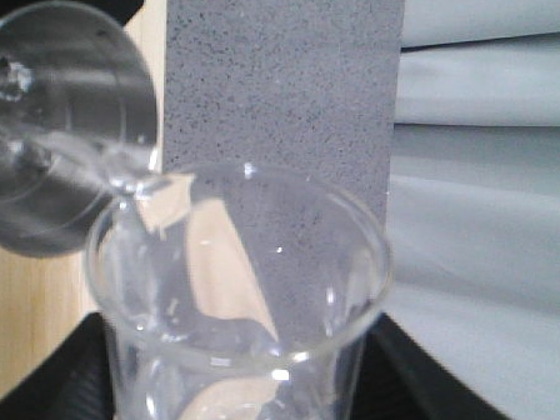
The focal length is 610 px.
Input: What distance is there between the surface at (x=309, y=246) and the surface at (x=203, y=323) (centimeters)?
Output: 3.0 centimeters.
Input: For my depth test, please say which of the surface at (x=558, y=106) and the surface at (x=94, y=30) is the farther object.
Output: The surface at (x=558, y=106).
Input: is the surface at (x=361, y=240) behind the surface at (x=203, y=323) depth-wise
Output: Yes.
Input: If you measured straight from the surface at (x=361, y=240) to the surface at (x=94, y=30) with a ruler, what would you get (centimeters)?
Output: 8.2 centimeters.
